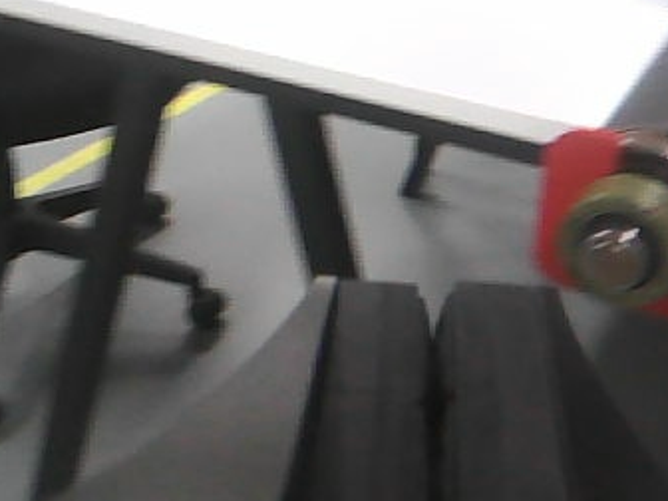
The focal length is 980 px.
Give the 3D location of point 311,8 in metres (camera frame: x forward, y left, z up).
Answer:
(0.830, 0.020, 0.207)

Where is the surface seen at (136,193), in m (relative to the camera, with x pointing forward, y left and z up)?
(1.223, 0.240, 0.070)

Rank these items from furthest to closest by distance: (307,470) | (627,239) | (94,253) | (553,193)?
1. (94,253)
2. (553,193)
3. (627,239)
4. (307,470)

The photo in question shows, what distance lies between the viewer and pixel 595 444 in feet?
0.293

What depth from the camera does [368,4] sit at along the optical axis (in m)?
0.840

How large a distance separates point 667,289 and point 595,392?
0.400 m

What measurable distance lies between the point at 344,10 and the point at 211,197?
1610 mm

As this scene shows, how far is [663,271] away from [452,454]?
412 millimetres

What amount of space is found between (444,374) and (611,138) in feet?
1.416

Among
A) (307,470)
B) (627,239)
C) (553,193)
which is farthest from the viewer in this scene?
(553,193)

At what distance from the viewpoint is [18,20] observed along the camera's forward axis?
89.7cm

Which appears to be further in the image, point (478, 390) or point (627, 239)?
point (627, 239)

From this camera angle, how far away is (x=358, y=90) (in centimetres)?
70.9

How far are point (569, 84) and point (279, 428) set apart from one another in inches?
24.90

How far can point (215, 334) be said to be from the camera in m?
1.945

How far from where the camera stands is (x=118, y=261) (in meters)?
1.263

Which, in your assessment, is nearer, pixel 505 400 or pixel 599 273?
pixel 505 400

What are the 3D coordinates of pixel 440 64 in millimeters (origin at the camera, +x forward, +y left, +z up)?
(714, -78, 137)

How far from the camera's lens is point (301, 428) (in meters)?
0.087

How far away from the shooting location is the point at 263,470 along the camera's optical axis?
80mm

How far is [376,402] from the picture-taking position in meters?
0.096

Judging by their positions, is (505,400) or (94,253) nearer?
(505,400)

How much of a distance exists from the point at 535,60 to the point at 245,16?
9.81 inches
